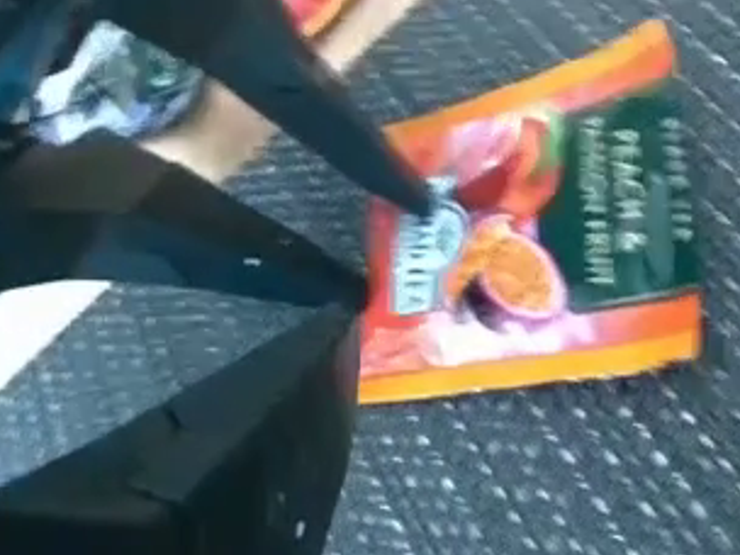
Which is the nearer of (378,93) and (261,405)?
(261,405)

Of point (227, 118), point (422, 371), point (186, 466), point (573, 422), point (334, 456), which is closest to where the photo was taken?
point (186, 466)

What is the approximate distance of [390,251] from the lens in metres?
0.18

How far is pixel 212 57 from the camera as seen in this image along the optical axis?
153mm

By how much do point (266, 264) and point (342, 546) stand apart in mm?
60

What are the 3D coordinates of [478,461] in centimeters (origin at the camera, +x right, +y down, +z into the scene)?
(2.1, 3.6, 15.5)

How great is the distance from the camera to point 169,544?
60 mm

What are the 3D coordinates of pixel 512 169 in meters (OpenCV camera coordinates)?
(0.031, -0.023, 0.168)

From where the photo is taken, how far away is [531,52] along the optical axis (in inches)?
7.05

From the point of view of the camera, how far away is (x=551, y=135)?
0.17 m

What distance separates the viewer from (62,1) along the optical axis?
0.485ft

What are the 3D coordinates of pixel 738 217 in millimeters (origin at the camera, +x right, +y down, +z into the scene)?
(69, -11, 139)

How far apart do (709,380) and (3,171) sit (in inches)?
5.42

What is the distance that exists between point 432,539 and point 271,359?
0.08 metres

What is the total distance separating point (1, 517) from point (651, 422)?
0.12 m

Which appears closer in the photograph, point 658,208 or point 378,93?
point 658,208

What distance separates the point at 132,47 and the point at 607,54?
0.532 feet

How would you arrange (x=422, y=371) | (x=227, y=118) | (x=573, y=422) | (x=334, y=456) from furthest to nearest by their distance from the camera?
(x=227, y=118) > (x=422, y=371) > (x=573, y=422) > (x=334, y=456)

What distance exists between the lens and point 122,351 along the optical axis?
224 millimetres

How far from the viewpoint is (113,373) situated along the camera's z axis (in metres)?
0.22

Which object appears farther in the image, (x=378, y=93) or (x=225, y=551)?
(x=378, y=93)

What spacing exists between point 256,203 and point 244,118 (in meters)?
0.03

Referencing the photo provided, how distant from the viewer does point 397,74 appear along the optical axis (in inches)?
7.89
